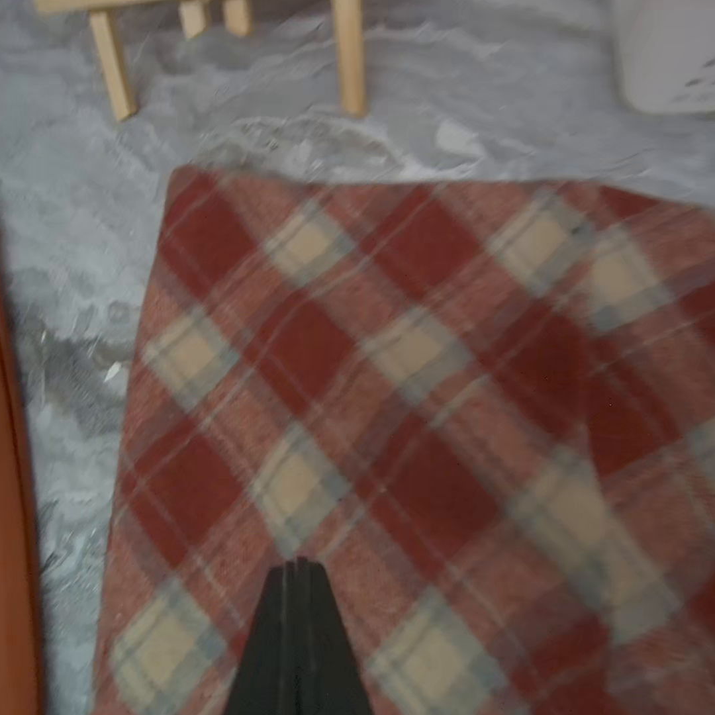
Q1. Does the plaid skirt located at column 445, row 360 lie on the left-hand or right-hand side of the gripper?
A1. Right

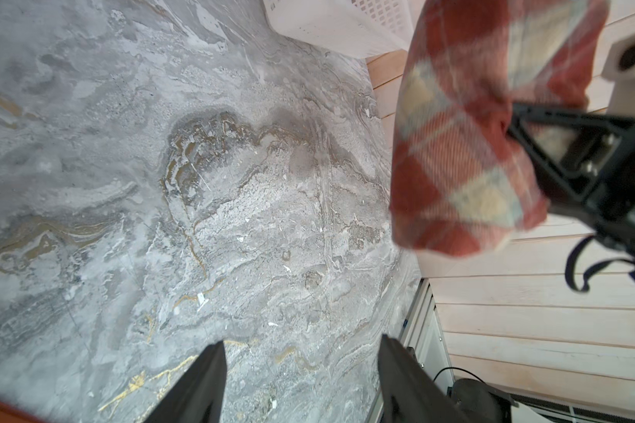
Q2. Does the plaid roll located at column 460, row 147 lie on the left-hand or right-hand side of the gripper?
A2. Right

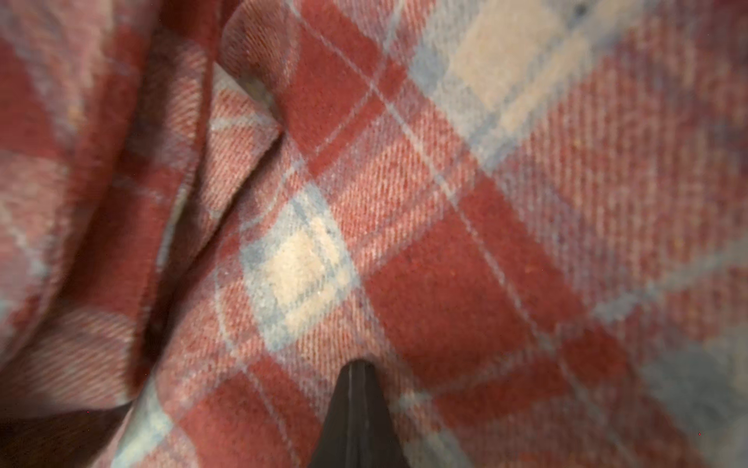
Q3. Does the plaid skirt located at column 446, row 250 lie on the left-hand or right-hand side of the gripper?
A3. Right

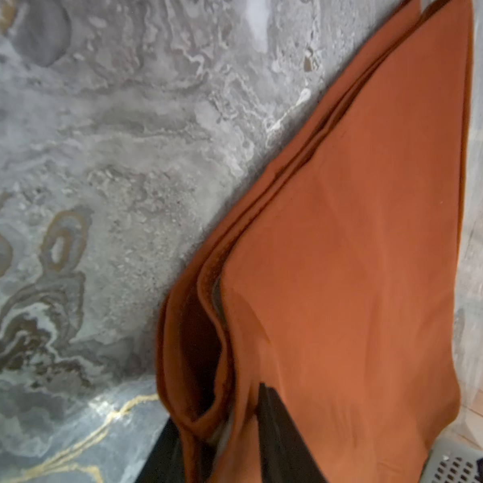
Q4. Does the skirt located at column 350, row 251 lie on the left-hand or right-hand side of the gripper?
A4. Right

